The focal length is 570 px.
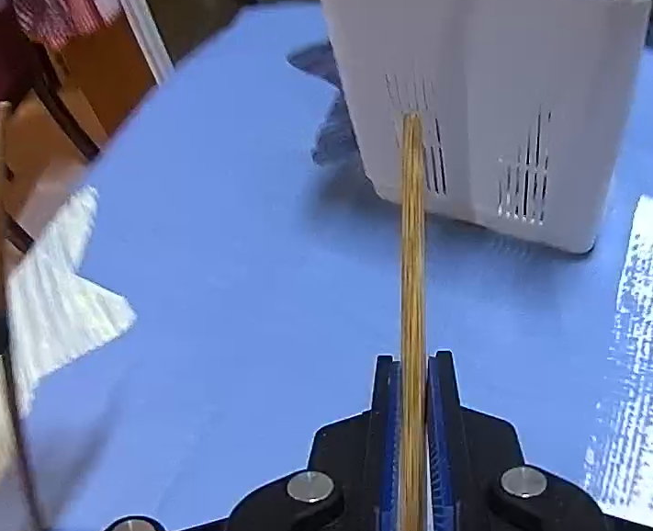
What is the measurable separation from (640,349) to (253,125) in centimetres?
30.3

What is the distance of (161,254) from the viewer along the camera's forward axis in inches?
13.92

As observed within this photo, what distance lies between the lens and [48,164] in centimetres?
175.4

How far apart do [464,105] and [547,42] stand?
5.6 centimetres

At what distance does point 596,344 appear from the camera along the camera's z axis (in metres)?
0.251

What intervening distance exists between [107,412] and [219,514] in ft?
0.301

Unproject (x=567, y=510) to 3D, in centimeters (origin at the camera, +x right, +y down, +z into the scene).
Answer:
(3.2, 3.5, 6.8)

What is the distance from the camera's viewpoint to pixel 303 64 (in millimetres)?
442

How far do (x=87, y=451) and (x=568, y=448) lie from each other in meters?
0.247

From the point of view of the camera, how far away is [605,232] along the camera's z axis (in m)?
0.286

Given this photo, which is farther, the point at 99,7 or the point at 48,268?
the point at 99,7

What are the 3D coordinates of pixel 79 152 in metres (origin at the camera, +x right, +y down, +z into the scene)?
(-0.834, -0.364, 1.740)

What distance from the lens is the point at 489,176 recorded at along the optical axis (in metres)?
0.267

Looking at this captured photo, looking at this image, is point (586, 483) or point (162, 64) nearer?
point (586, 483)

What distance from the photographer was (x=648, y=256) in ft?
0.886

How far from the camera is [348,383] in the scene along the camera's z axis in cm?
27.3

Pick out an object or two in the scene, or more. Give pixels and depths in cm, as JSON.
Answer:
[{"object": "lighter wooden chopstick", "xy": [410, 231], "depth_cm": 14.8}, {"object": "white two-compartment utensil holder", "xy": [487, 66], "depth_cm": 21.2}]

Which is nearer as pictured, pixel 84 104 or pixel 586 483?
pixel 586 483
